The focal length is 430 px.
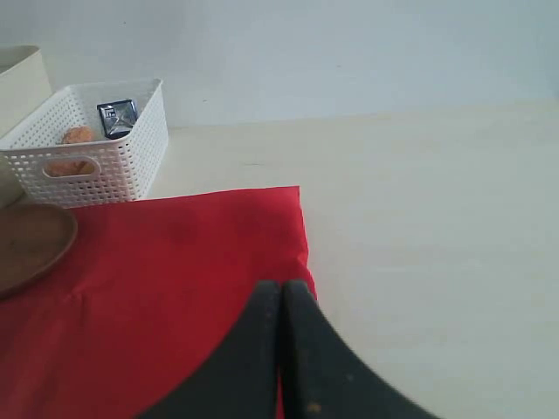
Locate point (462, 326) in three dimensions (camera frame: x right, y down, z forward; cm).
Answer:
(14.0, 10.2, 32.8)

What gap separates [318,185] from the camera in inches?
20.18

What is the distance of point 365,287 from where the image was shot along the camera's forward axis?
0.368m

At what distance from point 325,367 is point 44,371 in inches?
12.41

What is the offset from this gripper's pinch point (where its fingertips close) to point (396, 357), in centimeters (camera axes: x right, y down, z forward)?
(8.4, 8.5, 19.0)

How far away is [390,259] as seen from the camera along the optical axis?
1.297 ft

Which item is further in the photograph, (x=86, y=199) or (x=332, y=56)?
(x=332, y=56)

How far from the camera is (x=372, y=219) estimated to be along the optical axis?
449 mm

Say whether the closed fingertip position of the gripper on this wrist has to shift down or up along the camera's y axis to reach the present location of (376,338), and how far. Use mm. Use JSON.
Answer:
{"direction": "down", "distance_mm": 76}

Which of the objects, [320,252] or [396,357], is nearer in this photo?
[396,357]

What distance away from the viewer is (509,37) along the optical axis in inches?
24.23

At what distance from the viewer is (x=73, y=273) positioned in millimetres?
399

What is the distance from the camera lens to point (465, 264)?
38.3cm

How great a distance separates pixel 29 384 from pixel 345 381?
0.319m

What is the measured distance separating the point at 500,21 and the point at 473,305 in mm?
444

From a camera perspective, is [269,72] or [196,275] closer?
[196,275]

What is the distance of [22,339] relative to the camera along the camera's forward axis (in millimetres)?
342

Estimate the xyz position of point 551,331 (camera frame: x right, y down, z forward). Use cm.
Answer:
(20.2, 10.3, 32.0)

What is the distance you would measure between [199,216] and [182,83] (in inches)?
11.31

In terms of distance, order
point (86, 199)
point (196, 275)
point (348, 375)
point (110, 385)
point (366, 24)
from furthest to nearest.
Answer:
1. point (366, 24)
2. point (86, 199)
3. point (196, 275)
4. point (110, 385)
5. point (348, 375)

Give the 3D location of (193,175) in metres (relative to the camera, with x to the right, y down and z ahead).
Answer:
(-0.109, -0.022, 0.557)

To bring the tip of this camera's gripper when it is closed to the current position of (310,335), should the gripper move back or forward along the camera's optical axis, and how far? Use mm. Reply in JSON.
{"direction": "back", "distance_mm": 34}

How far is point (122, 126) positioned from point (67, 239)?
0.176 metres

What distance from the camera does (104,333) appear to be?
0.340 metres

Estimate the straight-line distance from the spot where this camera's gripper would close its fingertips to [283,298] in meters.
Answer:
0.019

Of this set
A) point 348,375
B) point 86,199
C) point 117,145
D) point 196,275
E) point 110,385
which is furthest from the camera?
point 86,199

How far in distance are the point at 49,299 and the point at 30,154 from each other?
165 mm
